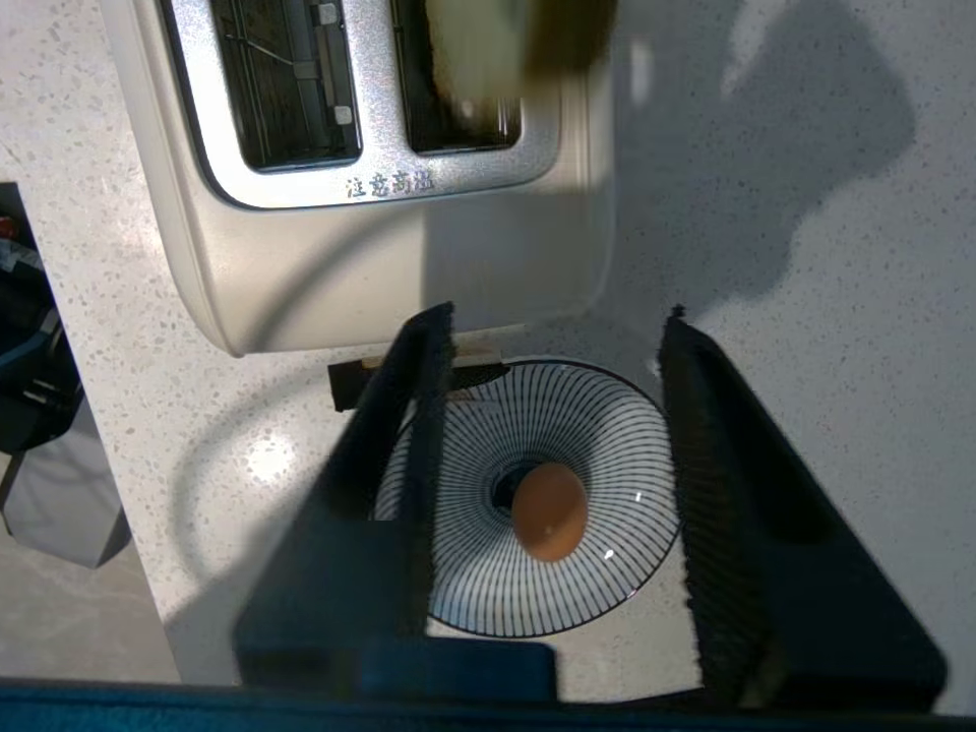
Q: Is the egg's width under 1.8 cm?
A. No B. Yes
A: A. No
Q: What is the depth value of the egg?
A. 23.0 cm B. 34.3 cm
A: B. 34.3 cm
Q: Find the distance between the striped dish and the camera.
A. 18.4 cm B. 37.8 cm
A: B. 37.8 cm
